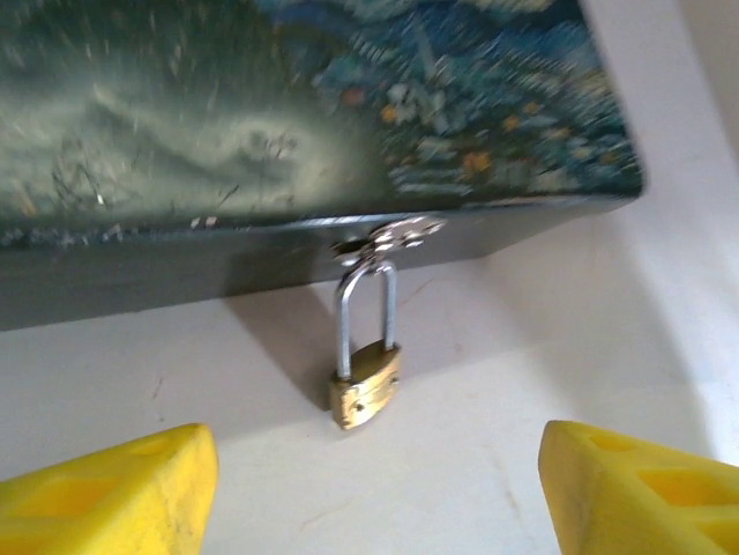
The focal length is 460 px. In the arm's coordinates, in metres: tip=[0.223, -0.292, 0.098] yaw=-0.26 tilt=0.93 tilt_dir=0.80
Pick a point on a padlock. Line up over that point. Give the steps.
Padlock: pixel (367, 387)
Spot straight below the gripper: (249, 440)
Error right in the picture ≈ 0.035 m
Error up in the picture ≈ 0.018 m
Picture right, in the arm's axes = (cos(yaw), sin(yaw)) = (cos(-0.26), sin(-0.26)) = (0.966, -0.257)
Picture up, in the arm's axes = (-sin(yaw), cos(yaw)) = (0.257, 0.966)
Move = error right × picture right + error up × picture up = 0.035 × (0.966, -0.257) + 0.018 × (0.257, 0.966) = (0.038, 0.008) m
New position = tip + move = (0.223, -0.292) + (0.038, 0.008) = (0.261, -0.284) m
Distance to move = √(0.038² + 0.008²) = 0.039 m
Lined up before moving (within 0.02 m)? 0.039 ≥ 0.02, so no
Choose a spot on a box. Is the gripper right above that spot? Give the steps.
Box: pixel (231, 116)
Spot straight below the gripper: (249, 440)
Error right in the picture ≈ -0.037 m
Error up in the picture ≈ 0.065 m
Picture right, in the arm's axes = (cos(yaw), sin(yaw)) = (cos(-0.26), sin(-0.26)) = (0.966, -0.257)
Picture up, in the arm's axes = (-sin(yaw), cos(yaw)) = (0.257, 0.966)
Move = error right × picture right + error up × picture up = -0.037 × (0.966, -0.257) + 0.065 × (0.257, 0.966) = (-0.019, 0.072) m
New position = tip + move = (0.223, -0.292) + (-0.019, 0.072) = (0.204, -0.220) m
Distance to move = √((-0.019)² + 0.072²) = 0.074 m
Lined up (within 0.02 m)? 0.074 ≥ 0.02, so no
